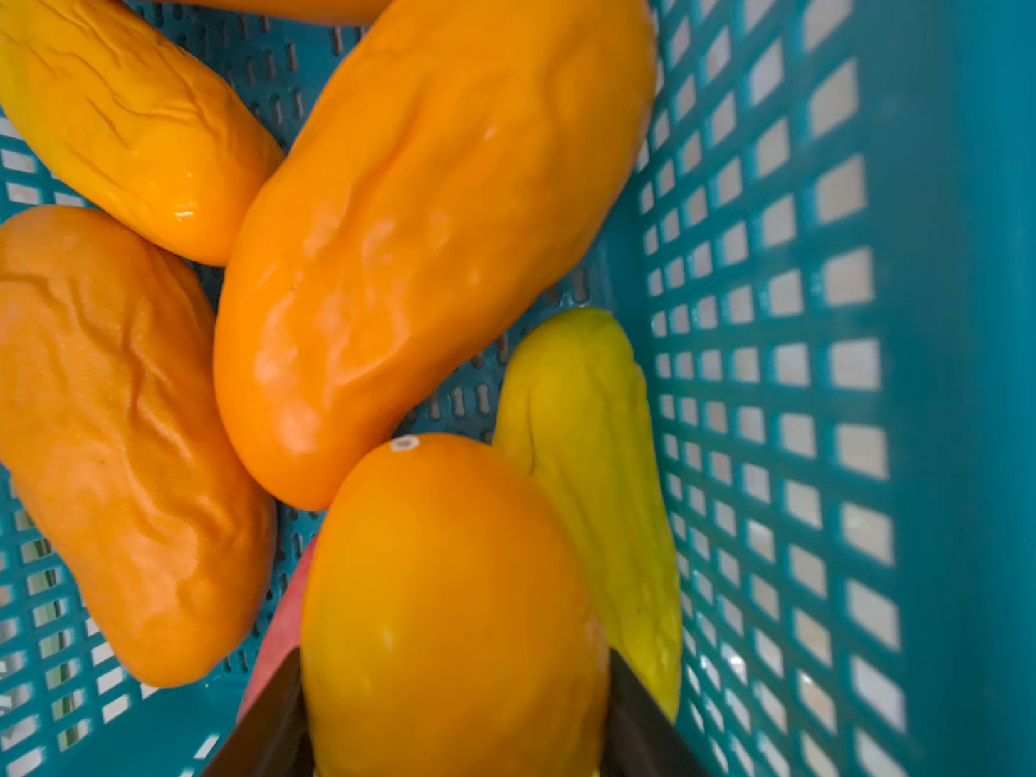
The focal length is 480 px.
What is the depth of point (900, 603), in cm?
6.0
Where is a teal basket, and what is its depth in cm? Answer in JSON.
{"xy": [874, 262], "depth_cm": 5.7}
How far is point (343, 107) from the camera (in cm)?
10.4
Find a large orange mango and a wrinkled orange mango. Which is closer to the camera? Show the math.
Large orange mango: pixel (442, 191), depth ≈ 9.8 cm
Wrinkled orange mango: pixel (124, 114), depth ≈ 12.9 cm
Depths: 9.8 < 12.9
Closer to the camera: large orange mango
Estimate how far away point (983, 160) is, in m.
0.044
